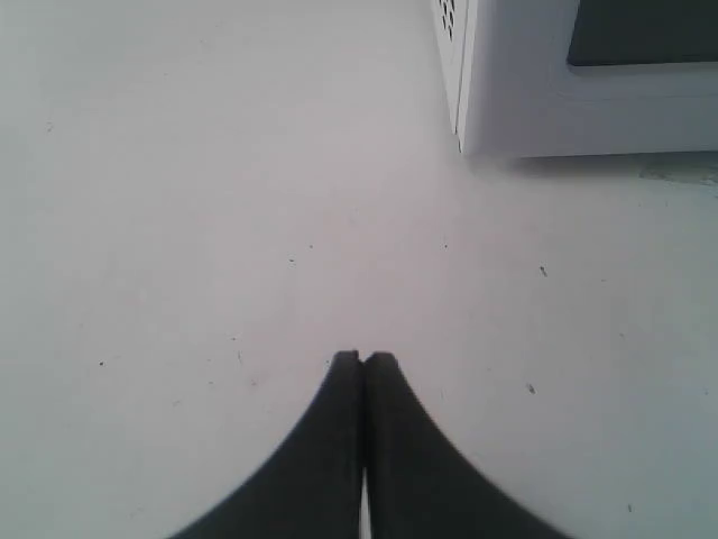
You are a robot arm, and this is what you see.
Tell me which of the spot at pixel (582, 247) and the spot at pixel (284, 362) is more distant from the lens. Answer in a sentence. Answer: I think the spot at pixel (582, 247).
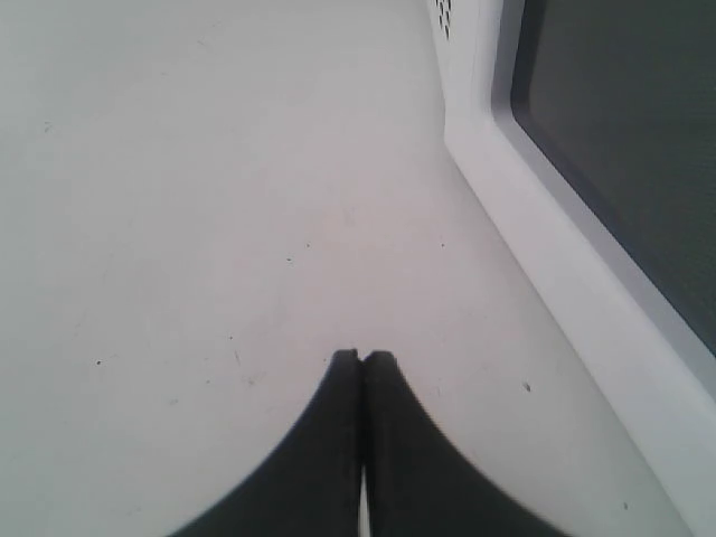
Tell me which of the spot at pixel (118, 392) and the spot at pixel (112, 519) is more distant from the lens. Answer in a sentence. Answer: I think the spot at pixel (118, 392).
